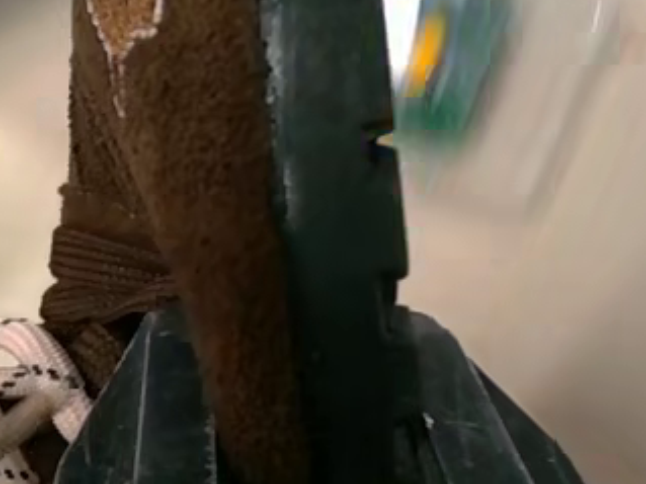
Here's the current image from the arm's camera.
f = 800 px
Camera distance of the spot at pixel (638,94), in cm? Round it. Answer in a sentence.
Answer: From the viewpoint of this photo, the spot at pixel (638,94) is 39cm away.
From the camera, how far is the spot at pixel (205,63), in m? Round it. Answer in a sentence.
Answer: The distance from the camera to the spot at pixel (205,63) is 0.07m.
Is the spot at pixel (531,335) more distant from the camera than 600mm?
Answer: nope
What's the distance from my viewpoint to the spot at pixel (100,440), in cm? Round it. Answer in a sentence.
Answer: From the lens, the spot at pixel (100,440) is about 7cm away.
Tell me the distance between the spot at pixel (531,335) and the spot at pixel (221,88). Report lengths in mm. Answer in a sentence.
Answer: distance from the spot at pixel (531,335) to the spot at pixel (221,88) is roughly 272mm
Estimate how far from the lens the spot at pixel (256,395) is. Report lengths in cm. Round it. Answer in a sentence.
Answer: From where the picture was taken, the spot at pixel (256,395) is about 7cm away.
